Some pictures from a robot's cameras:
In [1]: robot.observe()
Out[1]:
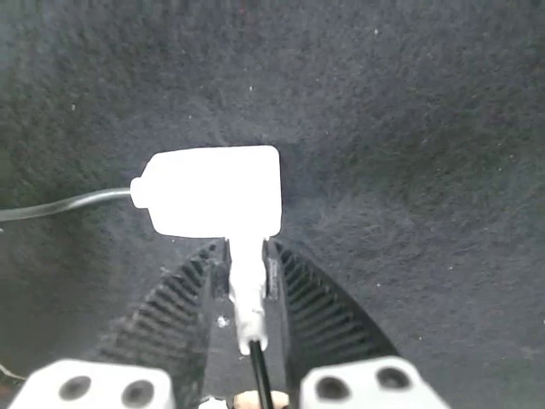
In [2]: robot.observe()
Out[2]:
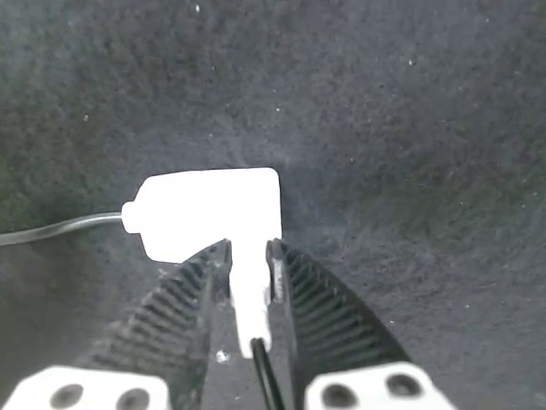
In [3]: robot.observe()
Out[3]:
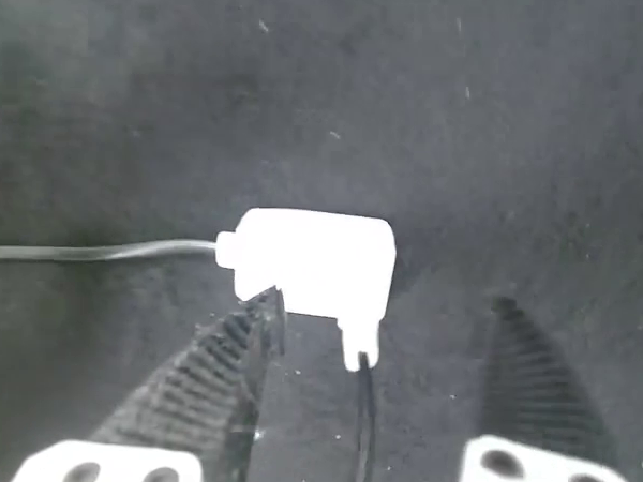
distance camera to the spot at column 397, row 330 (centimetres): 17.7
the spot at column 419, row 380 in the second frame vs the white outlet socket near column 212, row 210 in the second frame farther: white outlet socket near column 212, row 210 in the second frame
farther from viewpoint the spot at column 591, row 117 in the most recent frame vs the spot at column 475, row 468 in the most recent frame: spot at column 591, row 117 in the most recent frame
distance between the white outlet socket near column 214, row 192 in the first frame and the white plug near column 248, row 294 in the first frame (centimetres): 3.8
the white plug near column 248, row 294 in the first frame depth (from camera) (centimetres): 12.1
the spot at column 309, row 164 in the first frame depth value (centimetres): 14.4
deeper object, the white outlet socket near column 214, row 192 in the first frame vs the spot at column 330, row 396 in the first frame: white outlet socket near column 214, row 192 in the first frame
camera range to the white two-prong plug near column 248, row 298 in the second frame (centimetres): 12.2
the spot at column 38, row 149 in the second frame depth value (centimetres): 14.3
